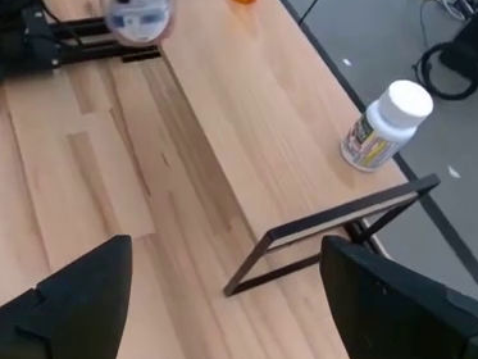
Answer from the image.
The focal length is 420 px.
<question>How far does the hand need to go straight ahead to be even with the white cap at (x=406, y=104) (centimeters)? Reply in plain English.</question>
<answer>Projected onto the approach axis, the distance from the fingertips to the white cap at (x=406, y=104) comes to 28.3 cm.</answer>
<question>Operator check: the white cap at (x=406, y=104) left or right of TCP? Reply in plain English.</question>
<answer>The lateral correction needed for the white cap at (x=406, y=104) is to the right.</answer>
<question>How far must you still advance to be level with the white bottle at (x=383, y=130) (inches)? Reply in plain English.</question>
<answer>To be level with the white bottle at (x=383, y=130), the gripper must still advance 11.6 in.</answer>
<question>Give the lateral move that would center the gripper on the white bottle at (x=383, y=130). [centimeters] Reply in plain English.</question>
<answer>Lining my fingers up with the white bottle at (x=383, y=130) takes a sideways move of 17.3 cm right.</answer>
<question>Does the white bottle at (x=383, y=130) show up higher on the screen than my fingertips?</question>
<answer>Yes.</answer>
